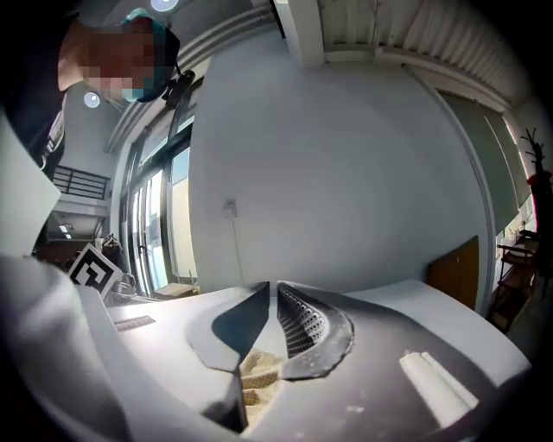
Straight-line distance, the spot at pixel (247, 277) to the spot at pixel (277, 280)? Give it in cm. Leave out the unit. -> 18.8
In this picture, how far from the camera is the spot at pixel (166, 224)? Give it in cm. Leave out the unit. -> 142.1
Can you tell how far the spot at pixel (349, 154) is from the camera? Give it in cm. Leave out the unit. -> 61.5
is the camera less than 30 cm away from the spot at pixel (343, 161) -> nope
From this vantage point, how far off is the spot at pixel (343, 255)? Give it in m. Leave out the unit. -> 0.591
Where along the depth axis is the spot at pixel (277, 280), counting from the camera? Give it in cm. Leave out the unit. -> 67.7
